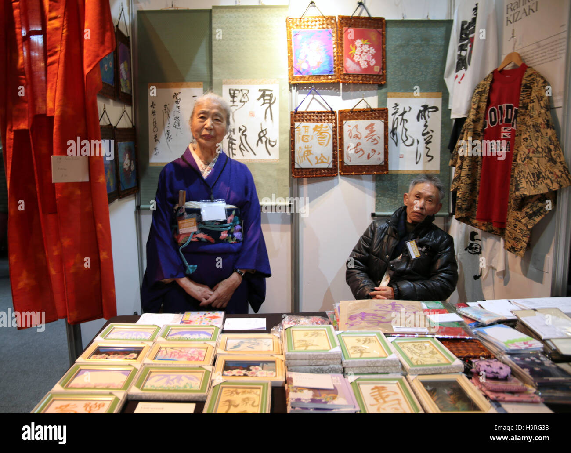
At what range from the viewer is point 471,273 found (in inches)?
121

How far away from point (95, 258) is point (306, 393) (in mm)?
1186

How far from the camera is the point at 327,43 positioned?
3037 mm

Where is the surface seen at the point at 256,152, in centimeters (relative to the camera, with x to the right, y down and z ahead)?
(-23, -58, 312)

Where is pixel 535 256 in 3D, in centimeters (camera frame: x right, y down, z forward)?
(147, 18, 232)

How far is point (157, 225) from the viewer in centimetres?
212

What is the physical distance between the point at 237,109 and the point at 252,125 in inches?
6.6

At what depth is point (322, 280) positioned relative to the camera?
10.8 ft

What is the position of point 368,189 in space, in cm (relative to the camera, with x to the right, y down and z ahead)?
(68, -30, 322)

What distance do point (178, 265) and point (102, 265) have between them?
424 millimetres

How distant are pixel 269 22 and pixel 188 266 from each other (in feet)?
6.61

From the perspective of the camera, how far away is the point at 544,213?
2168 millimetres

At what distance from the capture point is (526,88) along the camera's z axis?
7.42 feet

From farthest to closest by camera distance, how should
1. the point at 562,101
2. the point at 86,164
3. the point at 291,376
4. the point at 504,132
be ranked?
the point at 504,132 → the point at 562,101 → the point at 86,164 → the point at 291,376

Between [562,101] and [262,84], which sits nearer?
[562,101]

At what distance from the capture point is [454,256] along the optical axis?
2.29 metres

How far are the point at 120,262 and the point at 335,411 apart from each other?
2.17 metres

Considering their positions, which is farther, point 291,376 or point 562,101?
point 562,101

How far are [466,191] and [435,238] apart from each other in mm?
663

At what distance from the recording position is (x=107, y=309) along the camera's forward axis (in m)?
1.82

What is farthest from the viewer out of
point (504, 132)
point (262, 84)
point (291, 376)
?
point (262, 84)

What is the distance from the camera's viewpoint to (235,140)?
10.2ft

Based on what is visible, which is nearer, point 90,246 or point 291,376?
point 291,376
